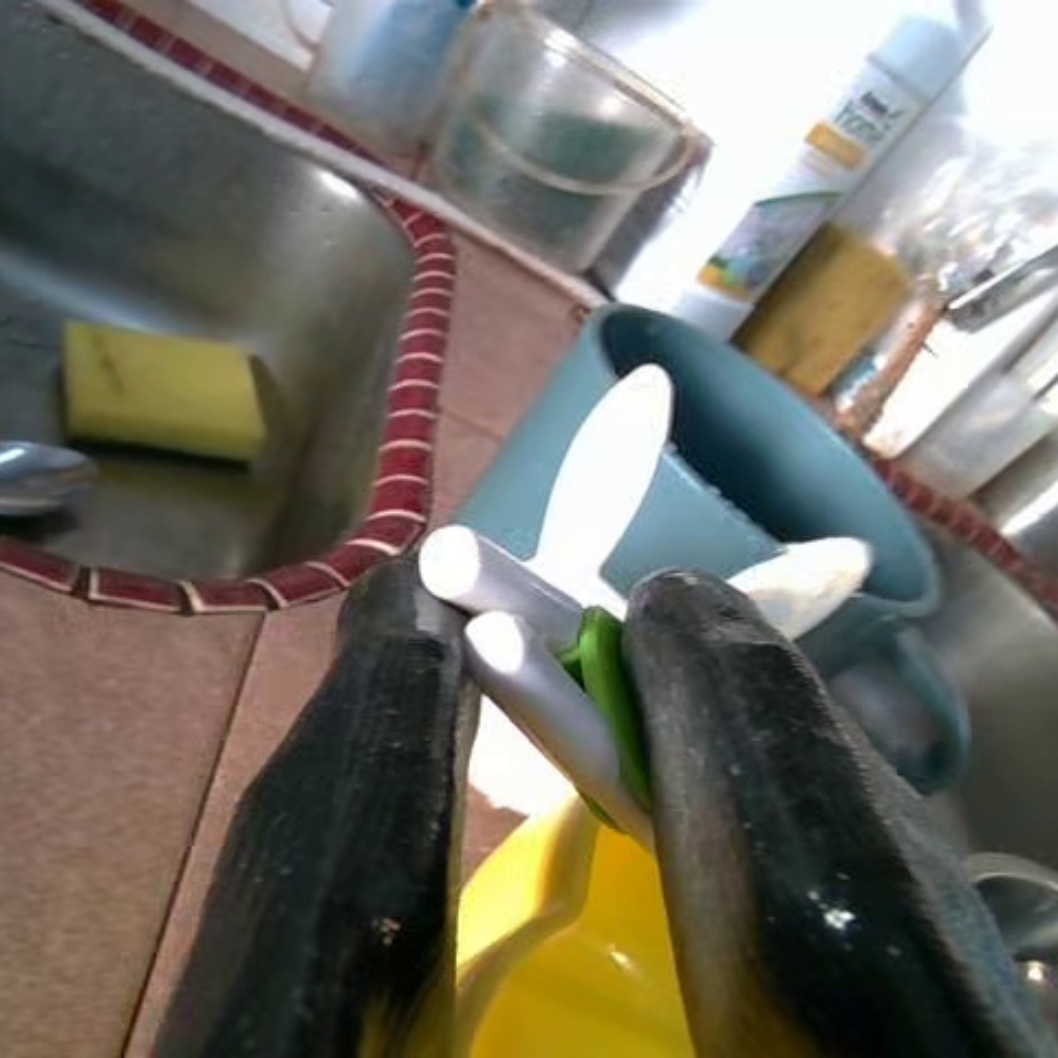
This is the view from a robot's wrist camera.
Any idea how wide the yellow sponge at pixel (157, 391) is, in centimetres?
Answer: Somewhere near 9.6cm.
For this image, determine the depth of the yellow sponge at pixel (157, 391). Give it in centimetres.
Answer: The camera is 44.8cm from the yellow sponge at pixel (157, 391).
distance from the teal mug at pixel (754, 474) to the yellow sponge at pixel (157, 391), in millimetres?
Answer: The distance is about 331mm.
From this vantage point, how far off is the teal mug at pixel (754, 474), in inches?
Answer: Maybe 8.6in.
